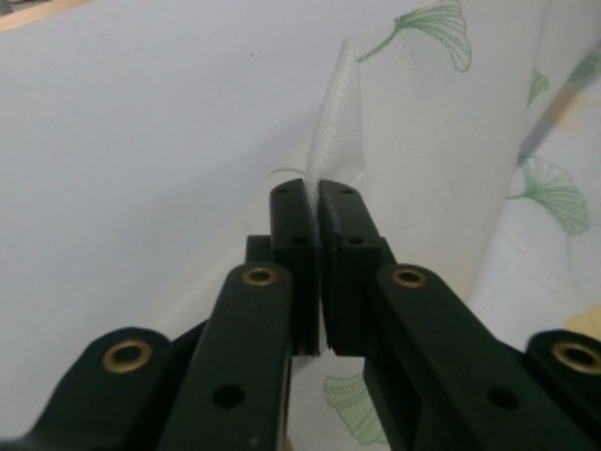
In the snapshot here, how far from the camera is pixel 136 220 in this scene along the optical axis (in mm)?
191

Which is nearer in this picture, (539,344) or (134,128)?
(539,344)

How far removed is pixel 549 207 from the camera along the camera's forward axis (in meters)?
0.20

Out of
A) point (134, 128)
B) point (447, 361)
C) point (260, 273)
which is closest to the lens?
point (447, 361)

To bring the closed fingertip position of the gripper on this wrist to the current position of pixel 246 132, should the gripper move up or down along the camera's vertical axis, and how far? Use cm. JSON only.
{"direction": "up", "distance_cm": 4.7}

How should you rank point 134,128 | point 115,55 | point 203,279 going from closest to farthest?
1. point 203,279
2. point 134,128
3. point 115,55

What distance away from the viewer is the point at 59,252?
0.18 m

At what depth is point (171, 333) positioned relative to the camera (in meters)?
0.16

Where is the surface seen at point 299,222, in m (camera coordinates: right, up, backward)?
(0.000, 0.001, -0.097)

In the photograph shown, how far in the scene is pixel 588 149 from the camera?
0.762ft

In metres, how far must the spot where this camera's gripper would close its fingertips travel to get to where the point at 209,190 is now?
0.11

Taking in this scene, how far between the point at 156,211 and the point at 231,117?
2.91 inches

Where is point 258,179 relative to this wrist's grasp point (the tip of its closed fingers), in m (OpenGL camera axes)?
(-0.022, 0.019, -0.100)

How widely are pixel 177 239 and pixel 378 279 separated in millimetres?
130

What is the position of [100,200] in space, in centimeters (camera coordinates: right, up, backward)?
(-9.9, 1.3, -19.7)

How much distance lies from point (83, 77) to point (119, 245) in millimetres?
131

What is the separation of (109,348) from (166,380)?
0.035ft

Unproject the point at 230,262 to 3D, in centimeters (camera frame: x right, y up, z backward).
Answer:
(-3.2, -1.6, -18.1)

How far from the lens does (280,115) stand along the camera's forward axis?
0.775 feet

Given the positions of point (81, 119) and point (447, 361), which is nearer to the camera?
point (447, 361)

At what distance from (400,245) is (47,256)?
156 mm

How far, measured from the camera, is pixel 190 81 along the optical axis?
0.821 ft

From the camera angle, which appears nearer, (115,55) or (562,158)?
(562,158)

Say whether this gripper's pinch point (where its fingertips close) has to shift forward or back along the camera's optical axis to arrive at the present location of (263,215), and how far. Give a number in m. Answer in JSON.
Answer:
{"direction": "forward", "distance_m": 0.088}

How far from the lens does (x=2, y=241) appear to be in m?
0.18

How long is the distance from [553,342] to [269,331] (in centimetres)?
4.4

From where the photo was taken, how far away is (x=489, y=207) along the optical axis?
0.638 ft
